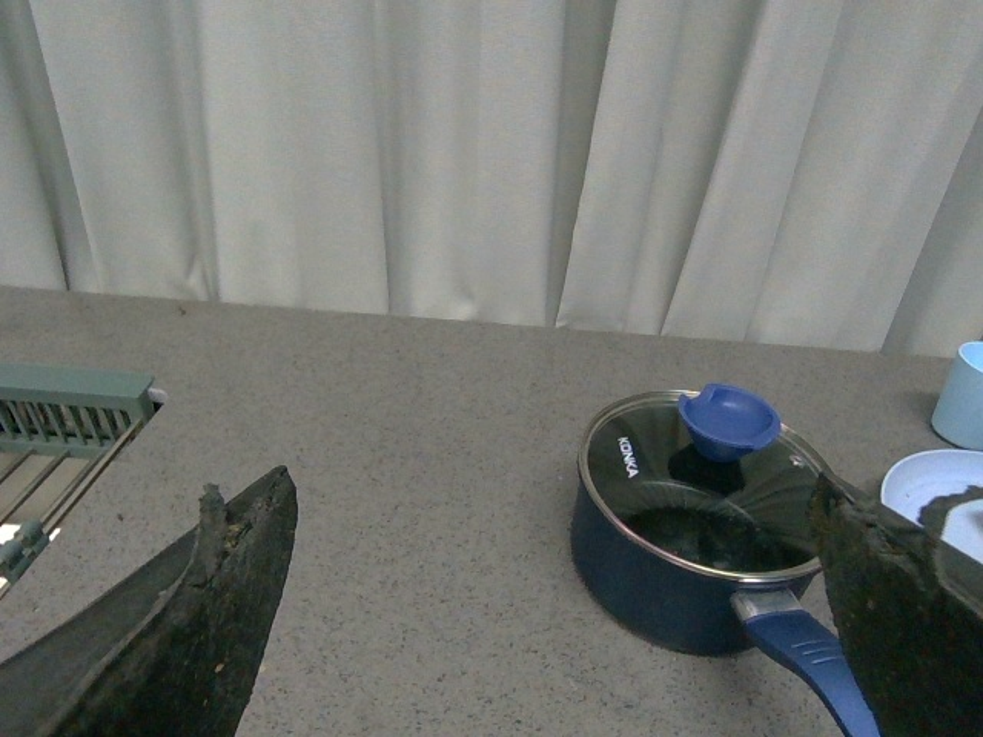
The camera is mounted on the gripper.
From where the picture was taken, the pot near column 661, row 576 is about 35.1 centimetres away.
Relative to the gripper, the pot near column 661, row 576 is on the right.
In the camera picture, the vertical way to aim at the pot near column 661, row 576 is down.
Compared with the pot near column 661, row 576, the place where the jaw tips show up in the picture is higher.
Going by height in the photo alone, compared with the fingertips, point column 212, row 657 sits lower.
